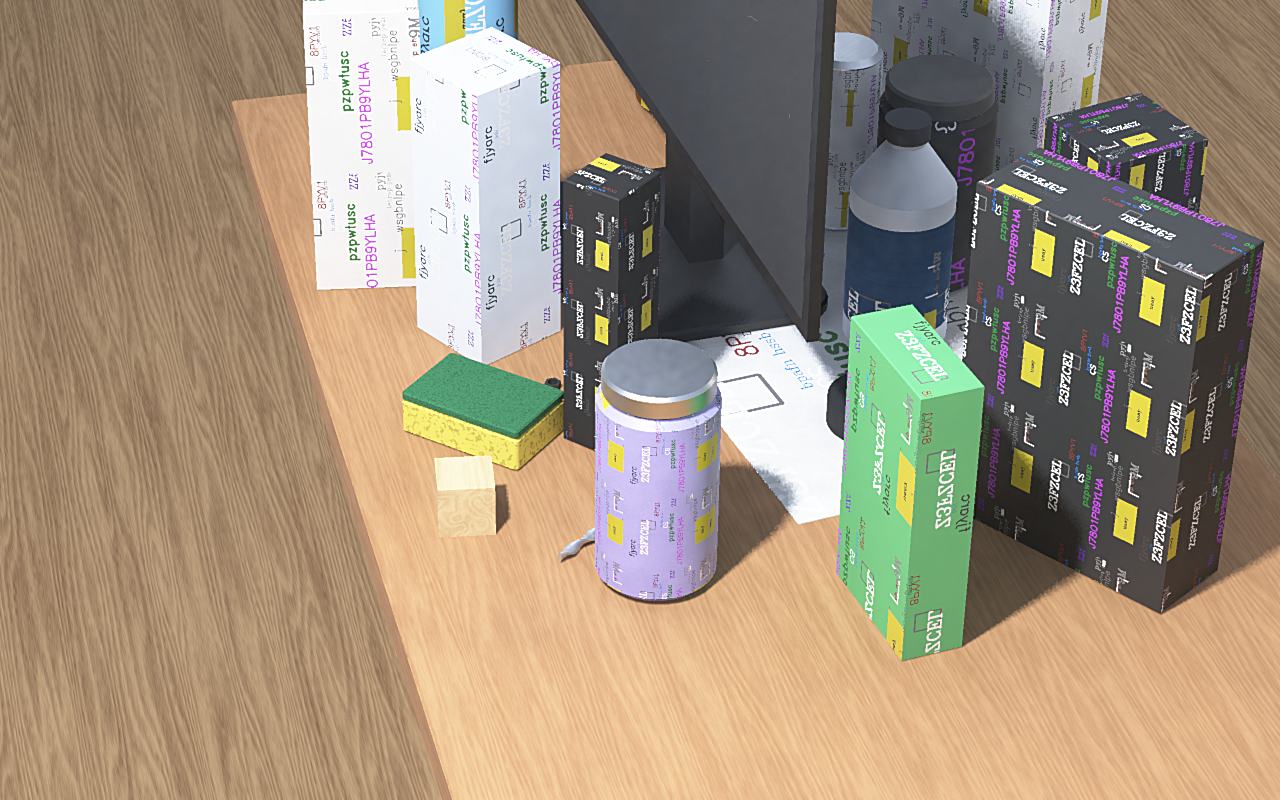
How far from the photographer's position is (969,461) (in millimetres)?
1721

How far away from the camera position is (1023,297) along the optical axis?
1797mm

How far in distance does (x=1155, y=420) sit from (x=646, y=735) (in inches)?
13.41

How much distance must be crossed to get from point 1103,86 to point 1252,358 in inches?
24.76

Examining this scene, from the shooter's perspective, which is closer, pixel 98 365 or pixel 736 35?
pixel 736 35

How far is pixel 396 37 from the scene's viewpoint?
2.019 m

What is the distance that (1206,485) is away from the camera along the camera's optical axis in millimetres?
1801

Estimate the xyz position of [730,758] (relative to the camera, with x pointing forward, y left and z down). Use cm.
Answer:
(170.9, -5.0, 19.8)

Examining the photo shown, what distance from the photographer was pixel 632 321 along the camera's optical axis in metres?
1.909

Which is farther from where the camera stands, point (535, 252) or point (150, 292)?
point (150, 292)

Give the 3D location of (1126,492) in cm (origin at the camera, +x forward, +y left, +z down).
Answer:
(180.2, -28.3, 5.4)

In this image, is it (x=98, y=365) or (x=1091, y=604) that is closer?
(x=1091, y=604)

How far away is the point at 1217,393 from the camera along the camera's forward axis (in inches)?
69.48

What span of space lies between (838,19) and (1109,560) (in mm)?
2215

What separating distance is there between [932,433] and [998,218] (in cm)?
15.6

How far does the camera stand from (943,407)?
5.556 ft

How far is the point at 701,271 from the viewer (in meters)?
2.126

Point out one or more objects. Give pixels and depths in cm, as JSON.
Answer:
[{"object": "sponge", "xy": [483, 410], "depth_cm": 194.2}]
